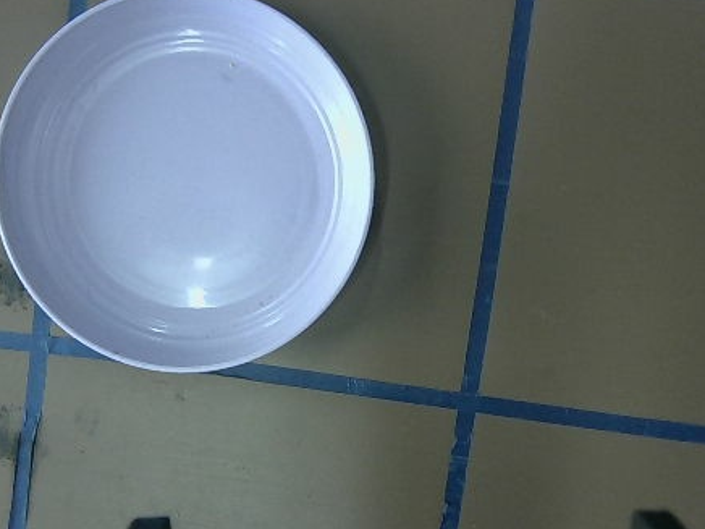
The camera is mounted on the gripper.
What depth would a depth sensor at the camera report for pixel (x=430, y=59)?
Answer:
~408 mm.
Determine the distance from pixel (x=430, y=59) to pixel (x=67, y=254).
Answer:
~227 mm.
Is it more than 800 mm from the camera to pixel (x=198, y=68)? Write 1 for yes and 0 for no.
Answer:
0
